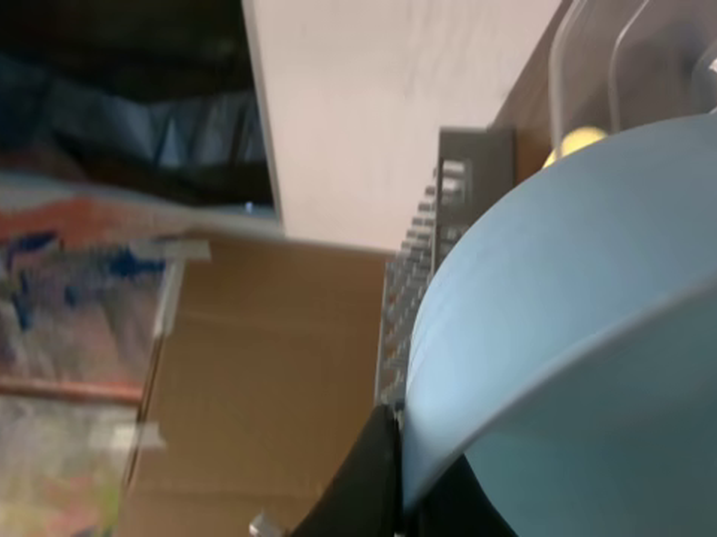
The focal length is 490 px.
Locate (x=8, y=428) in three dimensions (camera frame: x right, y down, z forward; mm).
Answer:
(-747, 344, 1101)

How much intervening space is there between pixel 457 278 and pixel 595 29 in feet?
0.78

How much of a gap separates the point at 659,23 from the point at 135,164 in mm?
1235

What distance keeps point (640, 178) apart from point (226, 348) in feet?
3.84

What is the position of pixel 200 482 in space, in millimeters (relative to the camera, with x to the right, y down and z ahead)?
(-343, 471, 1096)

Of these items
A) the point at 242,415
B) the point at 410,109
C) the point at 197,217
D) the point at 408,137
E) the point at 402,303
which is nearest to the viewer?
the point at 410,109

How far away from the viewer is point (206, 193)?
1255mm

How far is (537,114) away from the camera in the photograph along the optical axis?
0.55 meters

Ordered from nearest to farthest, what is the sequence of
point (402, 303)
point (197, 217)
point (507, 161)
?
point (507, 161), point (402, 303), point (197, 217)

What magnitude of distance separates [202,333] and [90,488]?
1.285 feet

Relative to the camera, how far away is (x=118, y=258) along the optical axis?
3.954ft

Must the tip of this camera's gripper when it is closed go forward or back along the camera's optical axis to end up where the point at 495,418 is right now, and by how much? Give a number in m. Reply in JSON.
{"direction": "back", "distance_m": 0.032}

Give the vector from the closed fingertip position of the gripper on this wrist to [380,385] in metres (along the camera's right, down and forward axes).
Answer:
(0.038, 0.203, 0.889)

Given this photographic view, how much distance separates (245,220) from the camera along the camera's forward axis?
1257 millimetres

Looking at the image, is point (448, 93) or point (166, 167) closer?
point (448, 93)

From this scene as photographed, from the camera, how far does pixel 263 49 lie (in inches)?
26.24

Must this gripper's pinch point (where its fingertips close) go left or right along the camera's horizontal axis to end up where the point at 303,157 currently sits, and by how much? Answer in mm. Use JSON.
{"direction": "left", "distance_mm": 107}

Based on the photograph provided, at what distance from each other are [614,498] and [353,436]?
1.05 metres

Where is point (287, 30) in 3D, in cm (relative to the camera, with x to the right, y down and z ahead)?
(-9.0, -30.6, 62.8)

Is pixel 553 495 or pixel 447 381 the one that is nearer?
pixel 447 381

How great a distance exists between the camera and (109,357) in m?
1.15

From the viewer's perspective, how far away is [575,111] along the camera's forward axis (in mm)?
251

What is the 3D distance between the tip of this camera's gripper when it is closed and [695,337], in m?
0.08

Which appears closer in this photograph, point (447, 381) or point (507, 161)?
point (447, 381)

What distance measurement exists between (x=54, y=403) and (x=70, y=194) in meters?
0.49

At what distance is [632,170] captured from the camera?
0.07 m

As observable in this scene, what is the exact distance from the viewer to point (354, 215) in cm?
110.3
